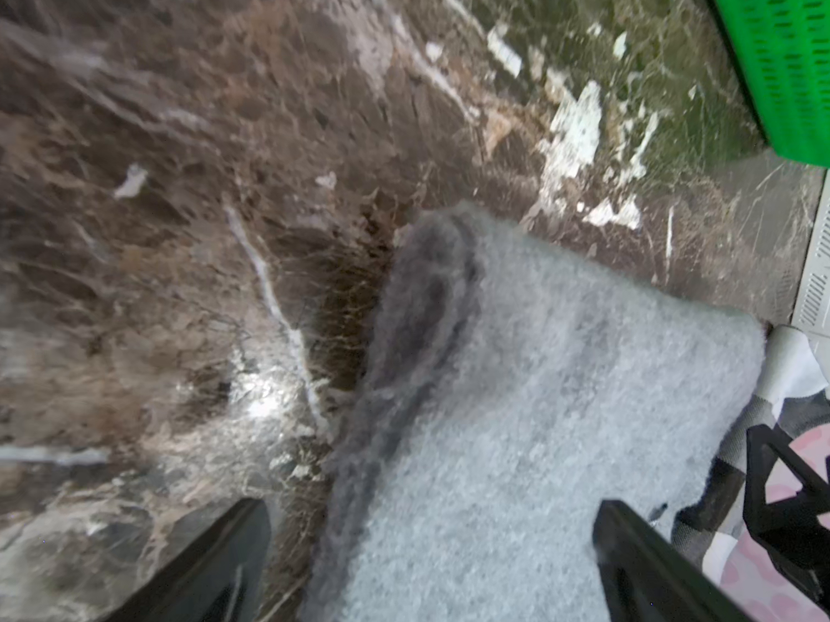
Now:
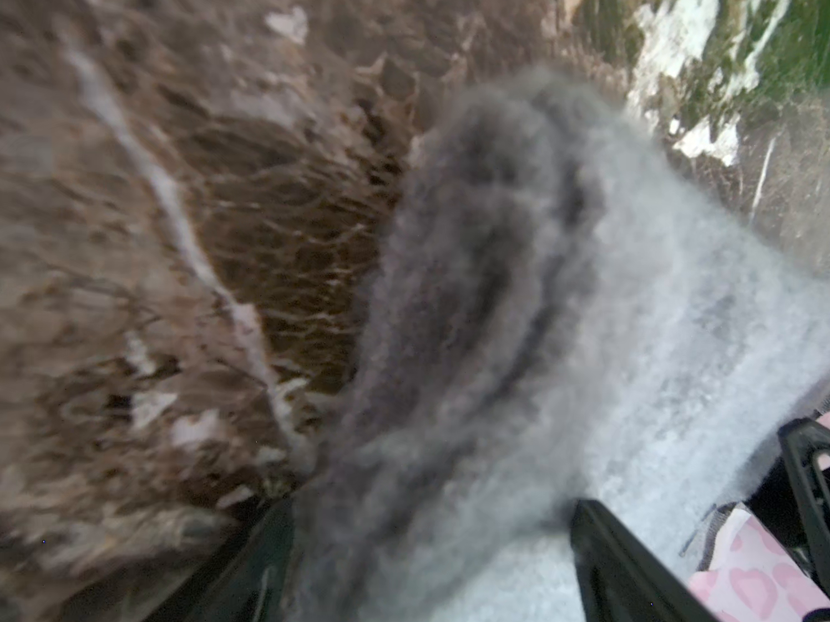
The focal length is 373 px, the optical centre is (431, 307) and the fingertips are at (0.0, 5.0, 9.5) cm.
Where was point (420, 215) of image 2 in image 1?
[403, 275]
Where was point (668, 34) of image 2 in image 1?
[564, 152]
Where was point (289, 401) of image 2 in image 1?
[318, 393]
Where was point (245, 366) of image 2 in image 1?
[293, 368]
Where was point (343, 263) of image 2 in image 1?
[353, 304]
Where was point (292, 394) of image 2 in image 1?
[320, 389]
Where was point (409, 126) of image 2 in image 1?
[392, 223]
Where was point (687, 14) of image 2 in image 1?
[575, 140]
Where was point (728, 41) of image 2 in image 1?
[612, 150]
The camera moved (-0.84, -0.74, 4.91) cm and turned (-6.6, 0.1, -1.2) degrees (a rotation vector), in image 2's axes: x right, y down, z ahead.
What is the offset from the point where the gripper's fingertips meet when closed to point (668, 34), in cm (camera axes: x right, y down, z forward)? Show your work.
Same point in image 1: (564, 152)
Lens distortion: small
Corrected for the turn = (564, 152) rotated by (6.6, -0.1, 1.2) degrees = (575, 102)
Parallax in x = 575 − 668 = -93 px
Pixels from centre = 575 − 431 = 144 px
Depth = (focal length × move right − pixels from centre × move ahead) ÷ parallax = (373 × (-0.84) − 144 × 4.91) ÷ (-93) = (-313.32 − 707.04) ÷ (-93) = -1020.36 ÷ (-93) = 11.0 cm
Right of the camera ≈ 7.0 cm
Down from the camera ≈ -7.6 cm
Offset = (right, down, depth) − fingertips = (7.0, -7.6, 11.0) − (0.0, 5.0, 9.5) = (7.0, -12.6, 1.5) cm
Between the fingers? no
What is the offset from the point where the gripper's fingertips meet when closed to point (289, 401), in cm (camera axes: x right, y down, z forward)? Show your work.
Same point in image 1: (318, 393)
Lens distortion: small
Corrected for the turn = (318, 393) rotated by (6.6, -0.1, 1.2) degrees = (318, 346)
Parallax in y = 346 − 401 = -55 px
Pixels from centre = 346 − 307 = 39 px
Depth = (focal length × move down − pixels from centre × move ahead) ÷ parallax = (373 × (-0.74) − 39 × 4.91) ÷ (-55) = (-276.02 − 191.49) ÷ (-55) = -467.51 ÷ (-55) = 8.5 cm
Right of the camera = (x − centre x) × depth ÷ focal length = (289 − 431) × 8.5 ÷ 373 = -3.2 cm
Down from the camera = (y − centre y) × depth ÷ focal length = (401 − 307) × 8.5 ÷ 373 = 2.1 cm
Offset = (right, down, depth) − fingertips = (-3.2, 2.1, 8.5) − (0.0, 5.0, 9.5) = (-3.2, -2.9, -1.0) cm
Between the fingers? no
